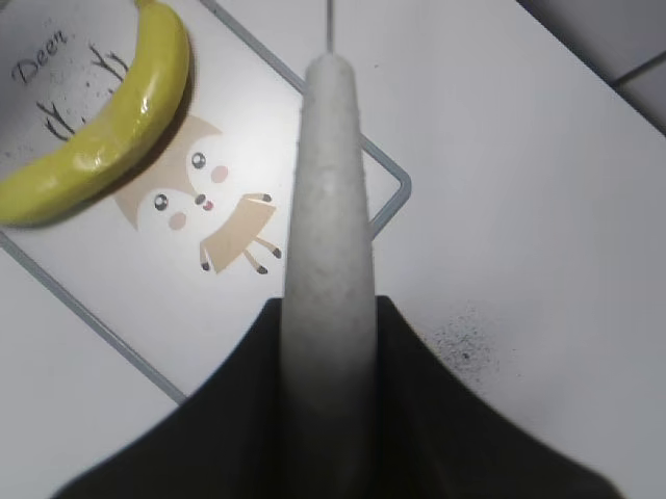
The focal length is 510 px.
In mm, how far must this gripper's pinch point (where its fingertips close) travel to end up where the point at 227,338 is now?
250

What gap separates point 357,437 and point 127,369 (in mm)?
319

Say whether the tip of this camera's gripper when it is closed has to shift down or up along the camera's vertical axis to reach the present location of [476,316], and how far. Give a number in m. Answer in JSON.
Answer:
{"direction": "down", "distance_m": 0.035}

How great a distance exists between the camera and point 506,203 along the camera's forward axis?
1.181 feet

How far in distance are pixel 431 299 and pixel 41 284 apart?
274 millimetres

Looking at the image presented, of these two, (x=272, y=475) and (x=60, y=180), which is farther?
(x=60, y=180)

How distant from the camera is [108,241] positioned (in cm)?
35.7

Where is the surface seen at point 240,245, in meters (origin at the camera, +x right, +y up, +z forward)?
(-0.066, -0.011, 0.356)

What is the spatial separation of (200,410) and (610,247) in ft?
1.16

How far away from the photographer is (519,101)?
36.1 centimetres

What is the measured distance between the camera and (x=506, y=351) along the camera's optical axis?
357 mm

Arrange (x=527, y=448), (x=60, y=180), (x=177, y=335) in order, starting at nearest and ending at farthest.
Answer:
(x=527, y=448)
(x=60, y=180)
(x=177, y=335)

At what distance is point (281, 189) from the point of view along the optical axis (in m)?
0.36

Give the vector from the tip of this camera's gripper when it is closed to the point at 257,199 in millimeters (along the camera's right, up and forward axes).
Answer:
(-53, 47, 236)

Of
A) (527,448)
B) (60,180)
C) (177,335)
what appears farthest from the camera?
(177,335)

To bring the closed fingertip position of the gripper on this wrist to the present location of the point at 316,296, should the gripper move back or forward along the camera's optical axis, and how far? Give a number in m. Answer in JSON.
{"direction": "back", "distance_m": 0.035}

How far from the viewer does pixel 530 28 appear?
14.27 inches

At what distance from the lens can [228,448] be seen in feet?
0.21

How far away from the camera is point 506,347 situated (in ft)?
1.17

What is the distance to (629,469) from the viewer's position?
0.35m

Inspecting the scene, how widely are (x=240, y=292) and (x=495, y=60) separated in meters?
0.24

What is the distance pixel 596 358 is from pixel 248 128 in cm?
29.0

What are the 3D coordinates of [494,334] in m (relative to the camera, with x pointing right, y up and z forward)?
(0.111, -0.073, 0.358)

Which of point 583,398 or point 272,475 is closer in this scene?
point 272,475

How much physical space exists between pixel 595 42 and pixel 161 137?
0.31 m

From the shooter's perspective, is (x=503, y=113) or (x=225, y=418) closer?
(x=225, y=418)

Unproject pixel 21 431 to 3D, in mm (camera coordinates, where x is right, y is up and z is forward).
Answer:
(-219, -141, 359)
